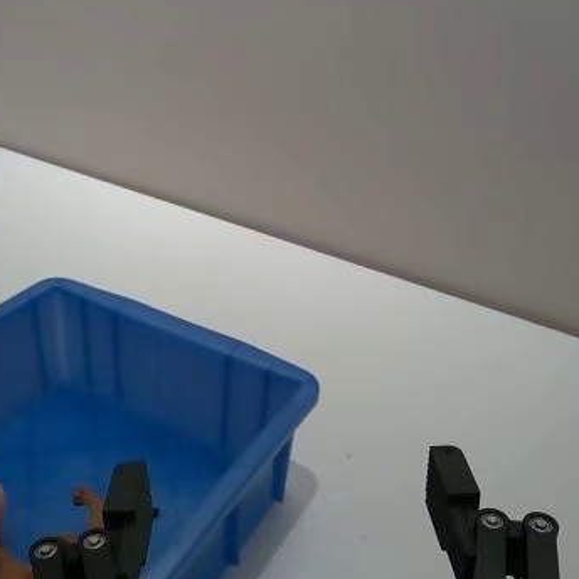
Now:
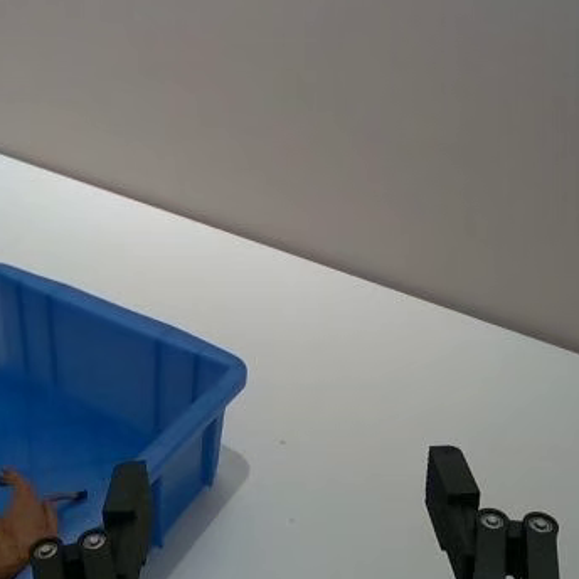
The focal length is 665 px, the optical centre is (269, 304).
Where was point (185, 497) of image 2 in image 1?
[259, 514]
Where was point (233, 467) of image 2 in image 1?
[301, 481]
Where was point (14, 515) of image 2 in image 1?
hidden
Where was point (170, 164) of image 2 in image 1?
[218, 170]
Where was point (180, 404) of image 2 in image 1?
[249, 420]
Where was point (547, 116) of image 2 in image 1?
out of view
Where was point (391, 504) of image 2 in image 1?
hidden
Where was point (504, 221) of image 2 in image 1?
[566, 224]
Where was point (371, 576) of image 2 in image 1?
out of view
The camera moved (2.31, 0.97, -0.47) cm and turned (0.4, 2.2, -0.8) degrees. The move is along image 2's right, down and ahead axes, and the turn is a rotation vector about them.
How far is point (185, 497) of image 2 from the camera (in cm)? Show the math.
In image 1: (259, 514)
Lens distortion: small
With the camera's turn undone = (259, 514) rotated by (-0.4, -2.2, 0.8) degrees = (230, 519)
Disparity in x = 230 - 185 = 45 px
Pixels from centre = 230 - 269 = -39 px
Depth = (focal length · move right - pixels from centre · move ahead) / disparity = (665 · 2.31 - (-39) · (-0.47)) / 45 = (1536.15 - 18.33) / 45 = 1517.82 / 45 = 33.7 cm
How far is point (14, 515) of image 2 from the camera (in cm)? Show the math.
In image 1: hidden, so can't triangulate
Estimated depth ≈ 29.3 cm
